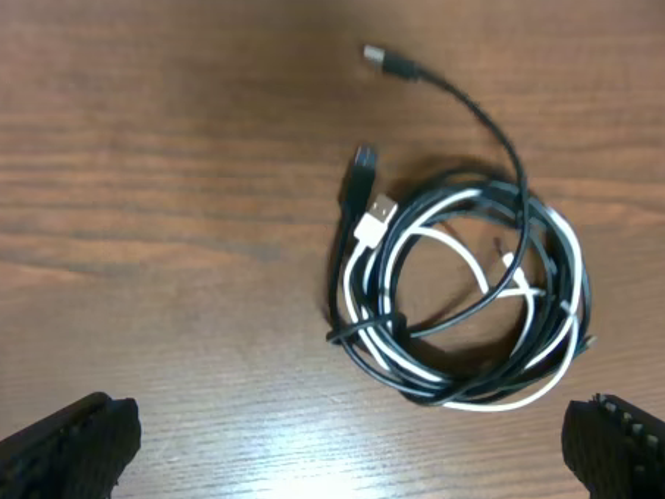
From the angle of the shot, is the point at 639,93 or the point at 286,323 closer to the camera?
the point at 286,323

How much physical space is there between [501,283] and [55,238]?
0.811 ft

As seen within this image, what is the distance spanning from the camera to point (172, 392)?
265 millimetres

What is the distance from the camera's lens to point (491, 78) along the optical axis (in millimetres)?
300

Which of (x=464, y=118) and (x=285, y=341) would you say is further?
(x=464, y=118)

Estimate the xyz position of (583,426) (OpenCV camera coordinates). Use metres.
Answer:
(0.052, 0.036, 0.095)

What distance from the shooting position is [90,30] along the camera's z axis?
271mm

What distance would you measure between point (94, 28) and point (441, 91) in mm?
203

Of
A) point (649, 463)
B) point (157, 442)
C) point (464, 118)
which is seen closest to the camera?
point (649, 463)

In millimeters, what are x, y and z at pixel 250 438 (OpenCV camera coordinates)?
(-46, 106, 268)

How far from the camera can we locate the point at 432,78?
293mm

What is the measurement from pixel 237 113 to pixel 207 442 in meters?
0.186

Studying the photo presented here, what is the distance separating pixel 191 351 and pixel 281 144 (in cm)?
12.8

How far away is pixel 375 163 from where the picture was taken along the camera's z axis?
0.285 m

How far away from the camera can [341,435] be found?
27.5 centimetres

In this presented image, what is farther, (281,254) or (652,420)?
(281,254)

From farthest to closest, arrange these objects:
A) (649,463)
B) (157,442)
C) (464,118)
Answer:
(464,118) > (157,442) > (649,463)

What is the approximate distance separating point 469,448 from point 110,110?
28.6 cm

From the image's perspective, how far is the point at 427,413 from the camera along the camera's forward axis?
282 mm

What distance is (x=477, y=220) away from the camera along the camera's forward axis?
0.962ft

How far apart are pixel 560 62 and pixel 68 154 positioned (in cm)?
30.5

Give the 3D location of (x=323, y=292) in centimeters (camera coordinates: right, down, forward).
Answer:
(-0.5, 2.5, 27.8)

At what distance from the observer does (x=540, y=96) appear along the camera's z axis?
0.996 feet
